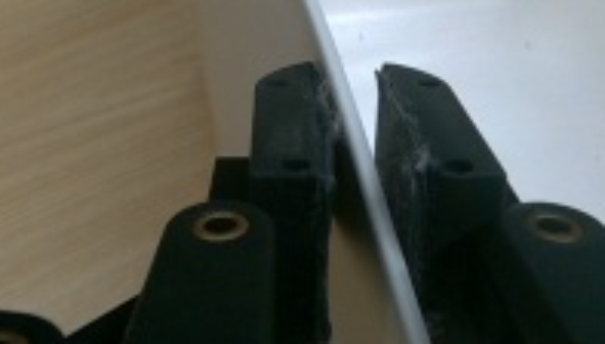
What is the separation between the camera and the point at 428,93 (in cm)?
9.4

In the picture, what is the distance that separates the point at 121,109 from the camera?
0.912 ft

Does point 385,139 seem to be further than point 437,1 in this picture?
No

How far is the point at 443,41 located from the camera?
1.010ft

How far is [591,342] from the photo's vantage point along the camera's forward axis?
0.059 meters

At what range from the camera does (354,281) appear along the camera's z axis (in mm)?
90

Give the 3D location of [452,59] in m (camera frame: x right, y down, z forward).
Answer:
(0.068, -0.051, 0.301)

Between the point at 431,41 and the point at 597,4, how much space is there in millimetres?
73

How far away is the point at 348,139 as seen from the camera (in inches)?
3.52

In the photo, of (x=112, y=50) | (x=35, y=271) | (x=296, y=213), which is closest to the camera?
(x=296, y=213)

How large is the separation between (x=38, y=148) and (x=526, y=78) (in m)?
0.211

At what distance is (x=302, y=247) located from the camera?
8.0 centimetres

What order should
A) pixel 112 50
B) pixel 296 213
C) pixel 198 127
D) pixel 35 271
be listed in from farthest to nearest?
1. pixel 112 50
2. pixel 198 127
3. pixel 35 271
4. pixel 296 213

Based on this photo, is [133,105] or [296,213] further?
[133,105]

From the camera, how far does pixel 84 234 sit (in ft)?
0.790

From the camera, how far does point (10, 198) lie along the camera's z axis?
248mm

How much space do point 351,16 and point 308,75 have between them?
21.9cm

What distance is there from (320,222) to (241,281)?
1.8 centimetres

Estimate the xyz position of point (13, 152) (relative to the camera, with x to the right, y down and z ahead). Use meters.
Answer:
(-0.114, -0.008, 0.260)

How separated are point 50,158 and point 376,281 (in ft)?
0.685

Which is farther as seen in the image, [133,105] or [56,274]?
[133,105]

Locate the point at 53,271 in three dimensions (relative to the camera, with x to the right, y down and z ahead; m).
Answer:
(-0.086, 0.034, 0.231)
